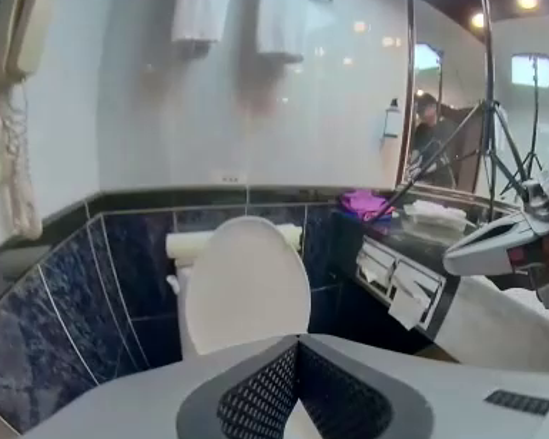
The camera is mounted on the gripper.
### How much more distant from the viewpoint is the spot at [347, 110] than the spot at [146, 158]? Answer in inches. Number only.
6.3

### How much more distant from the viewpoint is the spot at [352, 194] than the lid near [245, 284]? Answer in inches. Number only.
10.5

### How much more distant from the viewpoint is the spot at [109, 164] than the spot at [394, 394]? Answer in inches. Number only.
19.7

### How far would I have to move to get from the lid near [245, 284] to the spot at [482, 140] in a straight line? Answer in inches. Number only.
44.3

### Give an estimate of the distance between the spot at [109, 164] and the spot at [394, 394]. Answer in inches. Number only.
29.8

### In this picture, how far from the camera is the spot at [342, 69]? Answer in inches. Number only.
27.2

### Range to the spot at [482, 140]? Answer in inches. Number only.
26.7

